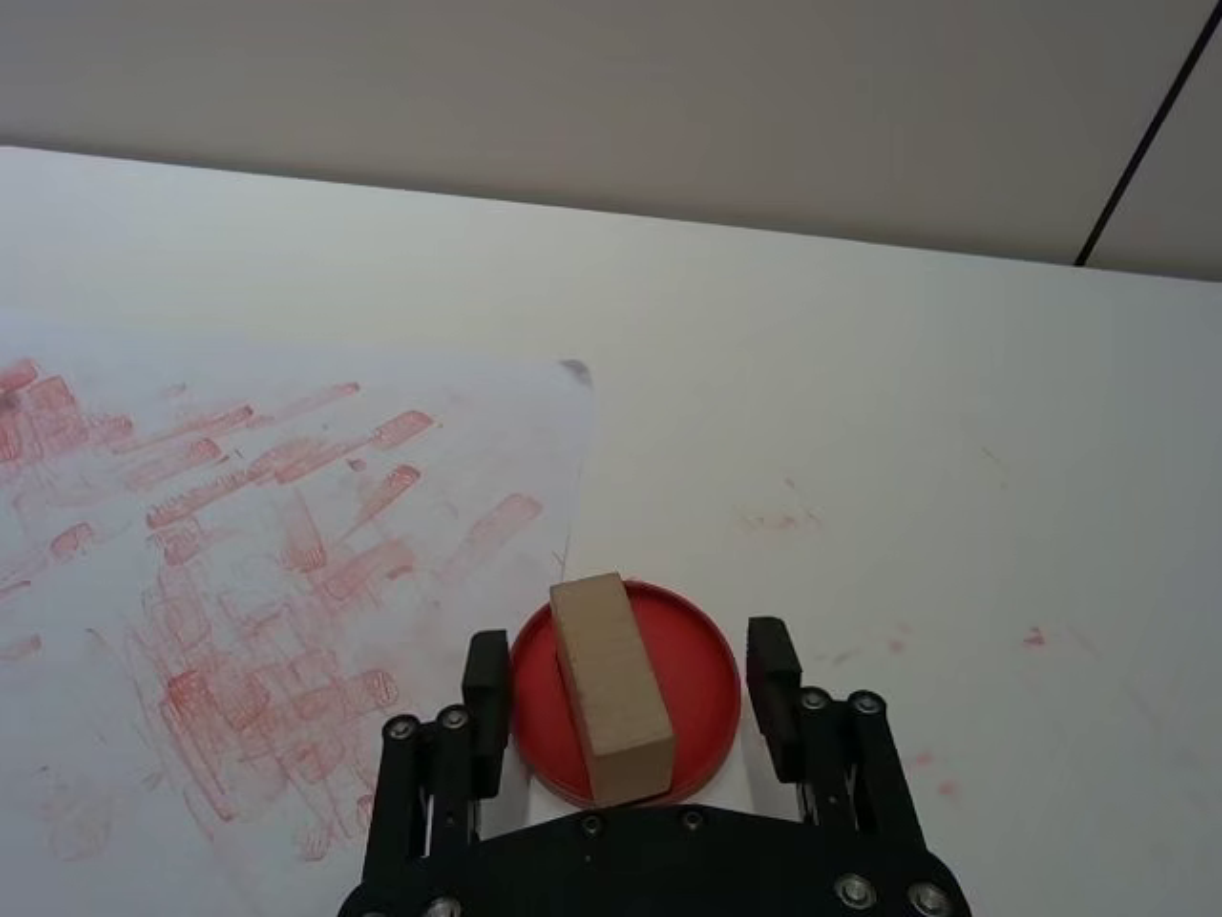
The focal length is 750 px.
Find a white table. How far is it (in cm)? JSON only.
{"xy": [917, 344], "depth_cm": 32.4}
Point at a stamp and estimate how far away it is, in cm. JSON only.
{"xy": [611, 684], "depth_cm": 16.6}
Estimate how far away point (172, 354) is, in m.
0.289
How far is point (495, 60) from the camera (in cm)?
34.8
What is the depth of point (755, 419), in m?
0.286
